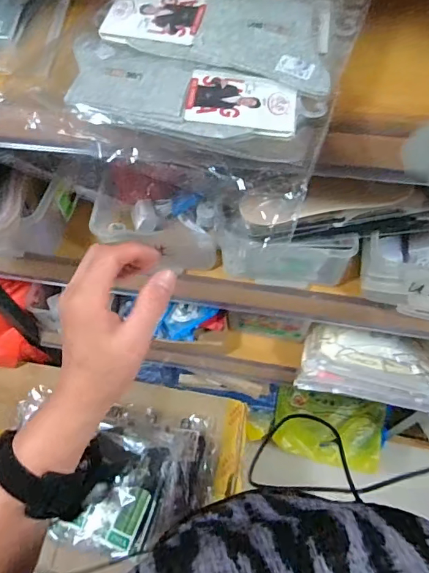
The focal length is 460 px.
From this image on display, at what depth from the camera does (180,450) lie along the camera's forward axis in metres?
0.956

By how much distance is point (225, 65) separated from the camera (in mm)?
396

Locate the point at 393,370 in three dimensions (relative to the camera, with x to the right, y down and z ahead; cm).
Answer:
(33.7, 15.8, 90.2)

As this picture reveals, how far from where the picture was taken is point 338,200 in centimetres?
58.0

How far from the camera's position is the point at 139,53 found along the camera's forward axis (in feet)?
1.330

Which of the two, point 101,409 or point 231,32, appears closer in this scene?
point 101,409

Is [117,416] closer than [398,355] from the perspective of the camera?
No

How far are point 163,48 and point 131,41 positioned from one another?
1.30 inches

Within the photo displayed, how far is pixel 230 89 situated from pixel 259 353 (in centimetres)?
76.7

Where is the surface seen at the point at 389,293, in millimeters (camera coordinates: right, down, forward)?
(248, 9, 673)

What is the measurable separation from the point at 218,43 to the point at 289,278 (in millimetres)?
366

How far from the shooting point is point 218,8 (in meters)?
0.409

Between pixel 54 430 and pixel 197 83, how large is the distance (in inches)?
11.90

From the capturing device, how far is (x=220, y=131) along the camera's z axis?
36.7 cm

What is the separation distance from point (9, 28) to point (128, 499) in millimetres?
723

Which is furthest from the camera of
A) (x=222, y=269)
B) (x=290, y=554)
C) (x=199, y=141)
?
(x=222, y=269)

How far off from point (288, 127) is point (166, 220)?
40.4 cm

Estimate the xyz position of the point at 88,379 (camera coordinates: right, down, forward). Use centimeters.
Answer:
(-8.9, 6.5, 31.6)

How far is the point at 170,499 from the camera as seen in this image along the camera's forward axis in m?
0.884

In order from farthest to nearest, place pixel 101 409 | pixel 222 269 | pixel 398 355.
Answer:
pixel 398 355 → pixel 222 269 → pixel 101 409

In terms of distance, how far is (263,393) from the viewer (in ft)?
4.216

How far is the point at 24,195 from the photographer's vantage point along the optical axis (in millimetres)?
642

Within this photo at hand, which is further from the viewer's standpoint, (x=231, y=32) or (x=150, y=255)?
(x=231, y=32)
